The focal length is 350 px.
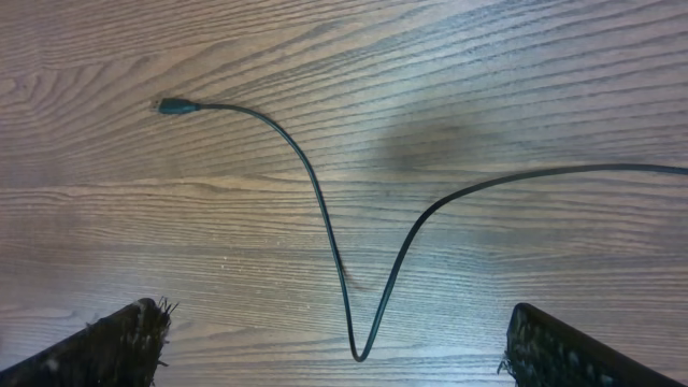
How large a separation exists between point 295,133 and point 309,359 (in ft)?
0.752

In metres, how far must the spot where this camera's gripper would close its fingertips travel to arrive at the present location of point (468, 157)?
0.211

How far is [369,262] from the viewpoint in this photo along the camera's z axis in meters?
0.314

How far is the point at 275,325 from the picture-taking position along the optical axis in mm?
359

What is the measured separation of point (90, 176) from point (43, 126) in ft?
0.260

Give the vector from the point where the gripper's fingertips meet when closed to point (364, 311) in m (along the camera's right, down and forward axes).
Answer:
(0.023, 0.077, 0.232)

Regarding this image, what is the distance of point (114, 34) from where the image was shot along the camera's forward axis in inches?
13.18

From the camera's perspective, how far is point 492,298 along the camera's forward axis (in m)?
0.290

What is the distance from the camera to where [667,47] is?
0.222 m

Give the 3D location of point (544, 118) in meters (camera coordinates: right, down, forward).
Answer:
(0.147, -0.053, 0.250)

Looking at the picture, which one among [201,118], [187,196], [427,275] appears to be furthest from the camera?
[187,196]

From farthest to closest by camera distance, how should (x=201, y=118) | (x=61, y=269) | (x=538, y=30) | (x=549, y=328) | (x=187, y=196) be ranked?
(x=61, y=269) → (x=187, y=196) → (x=201, y=118) → (x=538, y=30) → (x=549, y=328)

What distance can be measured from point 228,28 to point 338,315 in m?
0.280

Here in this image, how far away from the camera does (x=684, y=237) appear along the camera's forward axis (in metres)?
0.243

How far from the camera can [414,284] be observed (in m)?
0.307

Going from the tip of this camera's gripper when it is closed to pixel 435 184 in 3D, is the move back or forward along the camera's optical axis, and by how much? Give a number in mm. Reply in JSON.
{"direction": "forward", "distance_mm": 187}

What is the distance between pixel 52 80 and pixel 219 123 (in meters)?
0.208

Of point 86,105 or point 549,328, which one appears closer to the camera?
point 549,328

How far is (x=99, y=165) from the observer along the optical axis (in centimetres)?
37.7

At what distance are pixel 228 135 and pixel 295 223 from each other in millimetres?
102

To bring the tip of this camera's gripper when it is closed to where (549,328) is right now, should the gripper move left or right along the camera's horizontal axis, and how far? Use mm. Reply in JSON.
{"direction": "right", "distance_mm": 47}

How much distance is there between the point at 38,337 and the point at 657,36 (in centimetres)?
73.5

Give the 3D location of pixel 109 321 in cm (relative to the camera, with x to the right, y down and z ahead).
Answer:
(-5.1, 2.9, 7.6)

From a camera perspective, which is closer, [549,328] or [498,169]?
[549,328]

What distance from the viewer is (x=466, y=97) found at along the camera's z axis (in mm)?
262

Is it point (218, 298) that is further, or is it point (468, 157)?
point (218, 298)

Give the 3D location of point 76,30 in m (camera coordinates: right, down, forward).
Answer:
(-0.264, -0.161, 0.345)
